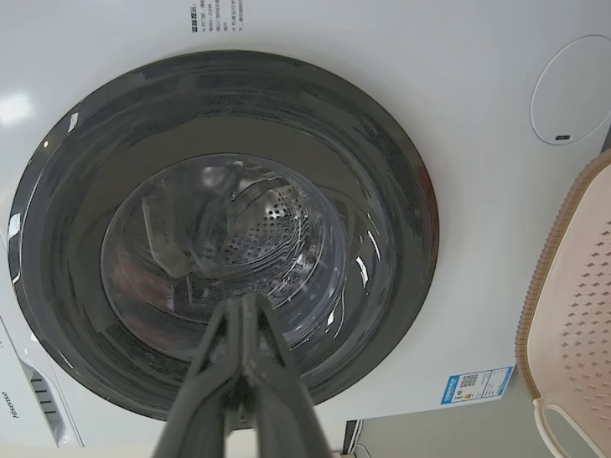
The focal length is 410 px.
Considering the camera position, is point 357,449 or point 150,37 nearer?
point 150,37

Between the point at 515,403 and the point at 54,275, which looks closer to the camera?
the point at 54,275

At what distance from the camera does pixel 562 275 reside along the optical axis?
0.51m

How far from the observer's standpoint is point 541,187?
59.3 cm

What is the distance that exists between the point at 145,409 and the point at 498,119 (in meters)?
0.60

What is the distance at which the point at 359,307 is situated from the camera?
1.891 ft

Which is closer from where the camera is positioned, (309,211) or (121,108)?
(121,108)

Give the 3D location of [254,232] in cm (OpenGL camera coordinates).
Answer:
(-7.0, -0.4, -56.9)

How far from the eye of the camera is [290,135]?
1.542ft

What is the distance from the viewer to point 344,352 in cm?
60.0

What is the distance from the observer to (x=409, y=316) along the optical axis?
23.02 inches

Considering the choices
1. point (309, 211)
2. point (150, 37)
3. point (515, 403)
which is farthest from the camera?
point (515, 403)

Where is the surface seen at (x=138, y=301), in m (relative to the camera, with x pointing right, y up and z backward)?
(-0.227, -0.098, -0.537)

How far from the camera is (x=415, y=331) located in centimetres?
64.8

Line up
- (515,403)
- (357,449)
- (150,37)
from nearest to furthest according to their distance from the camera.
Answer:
(150,37) < (515,403) < (357,449)

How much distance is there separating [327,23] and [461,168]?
23.9 centimetres

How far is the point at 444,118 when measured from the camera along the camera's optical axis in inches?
20.35

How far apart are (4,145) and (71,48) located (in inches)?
5.24

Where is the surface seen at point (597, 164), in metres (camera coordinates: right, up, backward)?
(0.259, 0.056, -0.418)

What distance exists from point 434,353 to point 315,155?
1.291 ft

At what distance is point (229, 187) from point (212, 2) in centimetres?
20.5

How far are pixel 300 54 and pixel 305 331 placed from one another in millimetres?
365

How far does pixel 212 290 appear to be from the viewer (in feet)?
1.92
